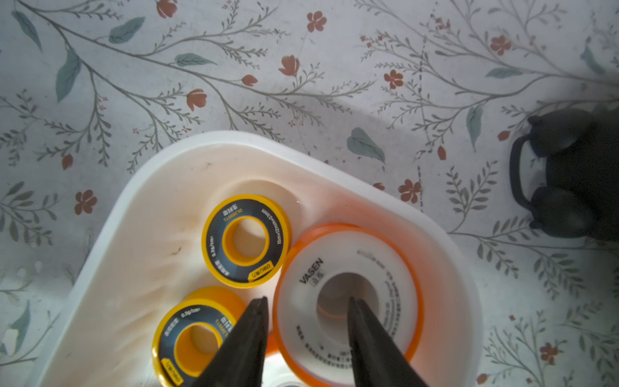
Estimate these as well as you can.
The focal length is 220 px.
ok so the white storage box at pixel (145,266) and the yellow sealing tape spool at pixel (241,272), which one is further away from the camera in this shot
The yellow sealing tape spool.
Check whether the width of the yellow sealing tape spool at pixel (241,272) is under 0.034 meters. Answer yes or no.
No.
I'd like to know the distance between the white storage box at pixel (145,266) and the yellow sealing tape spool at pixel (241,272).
5.1 centimeters.
